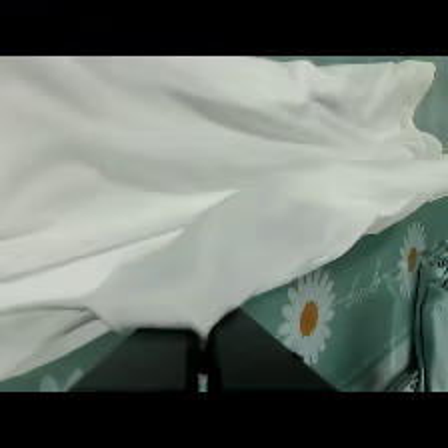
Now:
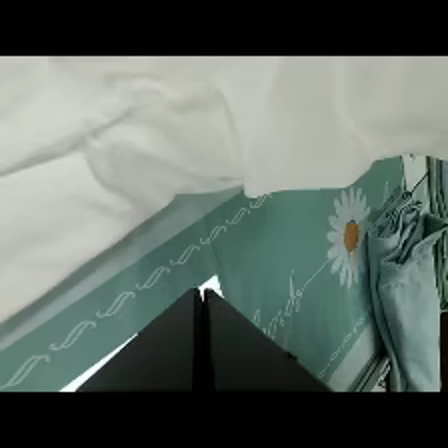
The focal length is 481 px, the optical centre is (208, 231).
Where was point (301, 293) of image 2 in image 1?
[379, 280]
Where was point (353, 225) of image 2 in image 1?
[414, 252]
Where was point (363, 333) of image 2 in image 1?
[404, 340]
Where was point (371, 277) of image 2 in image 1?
[417, 298]
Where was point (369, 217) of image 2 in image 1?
[423, 252]
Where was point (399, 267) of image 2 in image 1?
[443, 291]
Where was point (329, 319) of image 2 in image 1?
[389, 312]
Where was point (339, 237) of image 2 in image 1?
[406, 255]
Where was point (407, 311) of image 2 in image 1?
[440, 332]
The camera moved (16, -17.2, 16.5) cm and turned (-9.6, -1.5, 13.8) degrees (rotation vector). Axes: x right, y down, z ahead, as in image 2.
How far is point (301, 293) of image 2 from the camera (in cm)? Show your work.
Same point in image 1: (379, 280)
Lens distortion: small
Corrected for the turn = (379, 280) rotated by (9.6, 1.5, -13.8) degrees = (391, 156)
Shift in y = 156 - 293 = -137 px
Pixels from centre = 156 - 231 = -75 px
Depth = (focal length × move down - pixels from centre × move ahead) / shift = (481 × (-17.2) - (-75) × 16.5) / (-137) = (-8273.2 - (-1237.5)) / (-137) = -7035.7 / (-137) = 51.4 cm
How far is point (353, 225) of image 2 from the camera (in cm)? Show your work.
Same point in image 1: (414, 252)
Lens distortion: small
Corrected for the turn = (414, 252) rotated by (9.6, 1.5, -13.8) degrees = (422, 119)
Shift in y = 119 - 225 = -106 px
Pixels from centre = 119 - 231 = -112 px
Depth = (focal length × move down - pixels from centre × move ahead) / shift = (481 × (-17.2) - (-112) × 16.5) / (-106) = (-8273.2 - (-1848)) / (-106) = -6425.2 / (-106) = 60.6 cm
